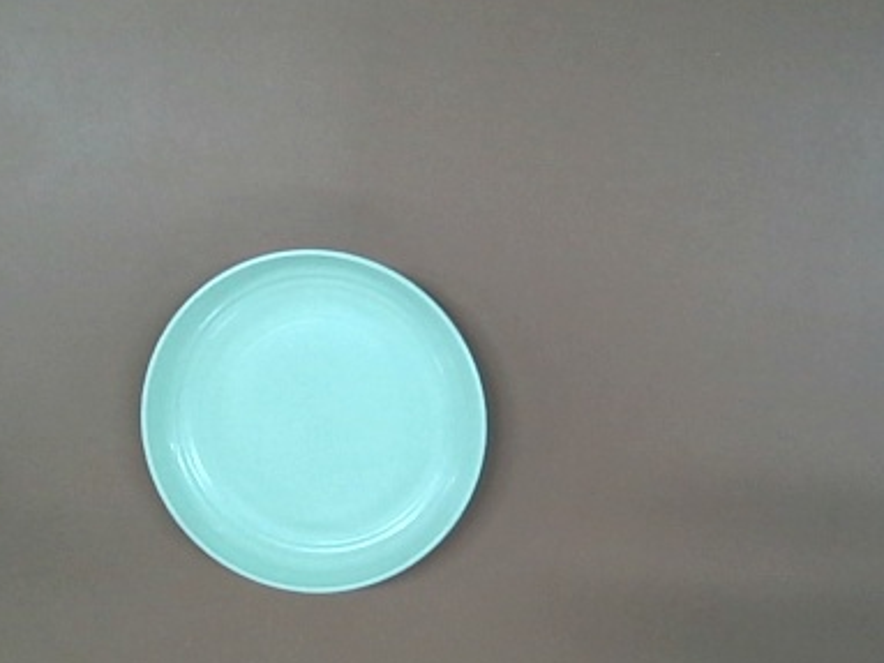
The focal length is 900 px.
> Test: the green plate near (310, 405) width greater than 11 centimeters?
yep
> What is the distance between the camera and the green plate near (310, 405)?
52.9 centimeters
